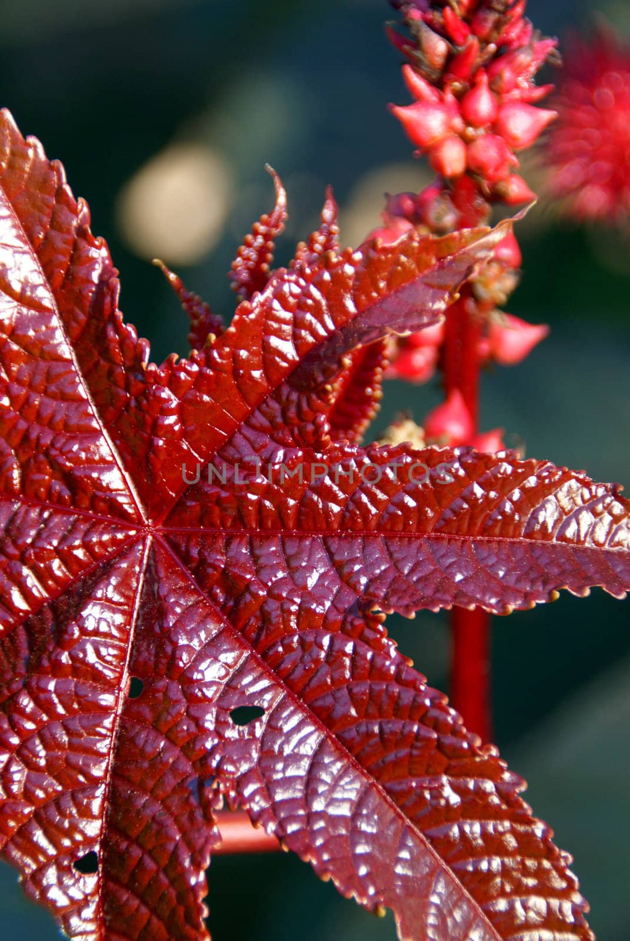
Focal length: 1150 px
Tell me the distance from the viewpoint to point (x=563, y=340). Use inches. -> 20.8 inches
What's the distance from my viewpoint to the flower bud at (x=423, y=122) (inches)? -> 12.4 inches
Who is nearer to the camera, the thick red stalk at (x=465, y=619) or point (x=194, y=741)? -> point (x=194, y=741)
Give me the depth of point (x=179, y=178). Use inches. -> 21.6 inches
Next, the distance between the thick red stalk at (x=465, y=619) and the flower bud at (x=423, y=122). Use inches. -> 6.6 inches
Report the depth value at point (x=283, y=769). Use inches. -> 11.0 inches
